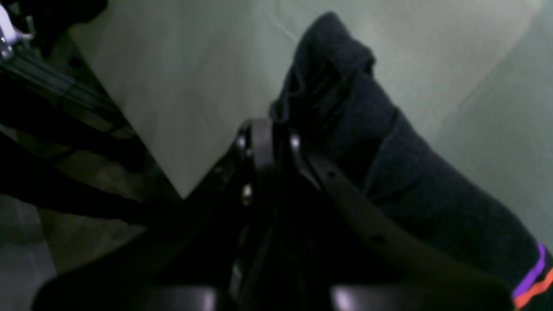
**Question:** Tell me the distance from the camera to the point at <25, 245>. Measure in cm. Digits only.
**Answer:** 125.3

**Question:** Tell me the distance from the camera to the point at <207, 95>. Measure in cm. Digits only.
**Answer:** 27.6

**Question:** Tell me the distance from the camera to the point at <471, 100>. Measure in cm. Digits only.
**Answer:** 20.0

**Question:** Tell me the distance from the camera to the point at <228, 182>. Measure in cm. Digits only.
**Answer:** 8.3

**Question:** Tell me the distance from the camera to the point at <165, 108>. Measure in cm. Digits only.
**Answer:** 28.9

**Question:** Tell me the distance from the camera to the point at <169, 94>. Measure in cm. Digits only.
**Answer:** 29.2

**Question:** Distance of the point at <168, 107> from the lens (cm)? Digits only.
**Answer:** 28.8

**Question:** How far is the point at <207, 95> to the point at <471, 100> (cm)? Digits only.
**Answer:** 25.6

